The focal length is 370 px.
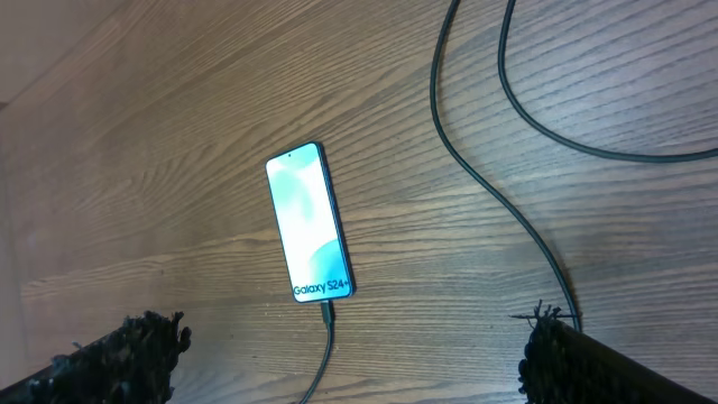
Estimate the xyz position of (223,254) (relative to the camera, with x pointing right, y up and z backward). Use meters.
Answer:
(-0.163, -0.067, -0.450)

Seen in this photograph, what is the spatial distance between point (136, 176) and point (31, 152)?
37.1cm

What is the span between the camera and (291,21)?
386 millimetres

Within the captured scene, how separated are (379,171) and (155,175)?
353 mm

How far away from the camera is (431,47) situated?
1.024ft

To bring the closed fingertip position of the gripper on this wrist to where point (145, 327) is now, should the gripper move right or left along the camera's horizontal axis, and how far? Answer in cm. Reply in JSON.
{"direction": "left", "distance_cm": 4.7}

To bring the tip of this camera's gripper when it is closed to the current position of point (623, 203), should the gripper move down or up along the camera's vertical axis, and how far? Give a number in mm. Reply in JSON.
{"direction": "up", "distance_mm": 33}

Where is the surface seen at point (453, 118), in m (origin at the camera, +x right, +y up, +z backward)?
(0.082, 0.069, -0.305)

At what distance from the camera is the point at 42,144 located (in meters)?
0.697

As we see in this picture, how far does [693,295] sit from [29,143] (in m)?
1.016

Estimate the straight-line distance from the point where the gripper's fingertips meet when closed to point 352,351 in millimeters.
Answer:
293

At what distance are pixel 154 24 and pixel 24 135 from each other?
0.469 meters

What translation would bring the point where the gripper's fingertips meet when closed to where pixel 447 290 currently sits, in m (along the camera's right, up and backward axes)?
(0.079, -0.042, -0.219)

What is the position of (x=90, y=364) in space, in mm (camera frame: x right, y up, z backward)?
(-48, -30, -65)

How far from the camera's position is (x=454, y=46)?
0.302m

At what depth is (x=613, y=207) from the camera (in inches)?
9.94

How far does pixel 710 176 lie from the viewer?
0.227m

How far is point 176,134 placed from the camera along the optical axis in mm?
489

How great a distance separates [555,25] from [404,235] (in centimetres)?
20.2

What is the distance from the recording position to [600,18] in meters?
0.252

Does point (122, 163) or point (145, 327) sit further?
point (122, 163)

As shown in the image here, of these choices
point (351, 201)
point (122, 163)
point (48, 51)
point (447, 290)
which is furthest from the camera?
point (48, 51)

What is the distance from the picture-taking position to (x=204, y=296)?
47.2cm

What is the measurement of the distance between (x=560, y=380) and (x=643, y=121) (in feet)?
0.780

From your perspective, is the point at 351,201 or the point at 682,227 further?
the point at 351,201

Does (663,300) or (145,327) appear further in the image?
(663,300)

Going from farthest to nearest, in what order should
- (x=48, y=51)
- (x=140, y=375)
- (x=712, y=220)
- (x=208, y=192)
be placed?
(x=48, y=51) > (x=208, y=192) > (x=712, y=220) > (x=140, y=375)
